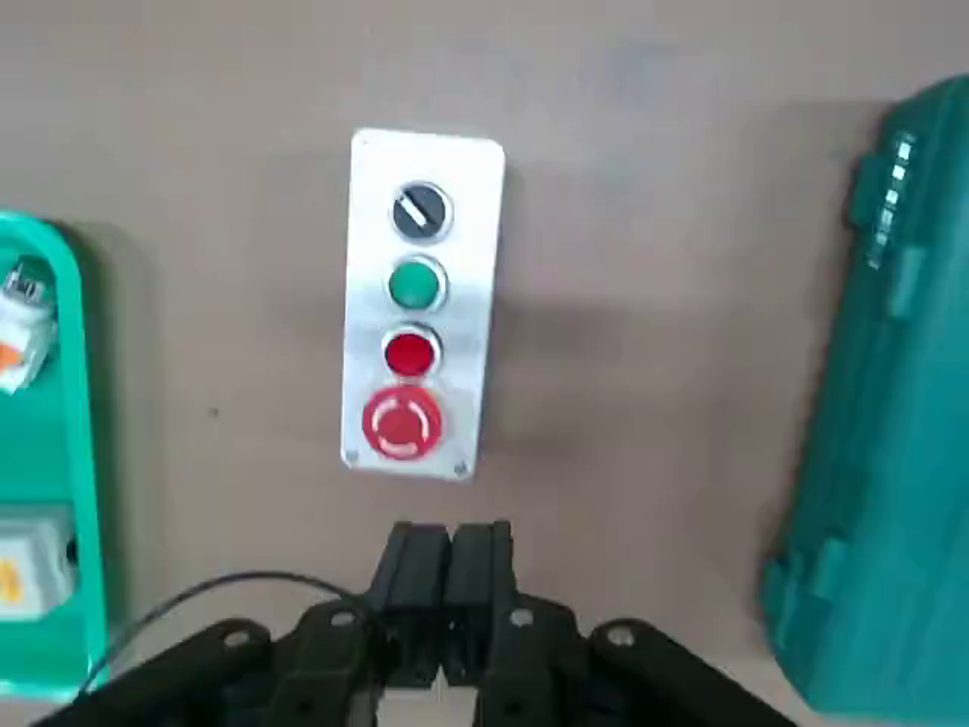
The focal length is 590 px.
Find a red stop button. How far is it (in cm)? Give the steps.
Pixel: (401, 415)
Opposite edges: (362, 422), (441, 422)
Size in the image = 441 - 362 = 79 px
Real size ~ 3.8 cm
Distance from the camera = focal length * real size / size in the image = 590 * 3.8 / 79 = 28.4 cm
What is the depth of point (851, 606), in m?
0.309
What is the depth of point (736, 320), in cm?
34.5
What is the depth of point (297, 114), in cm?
32.8
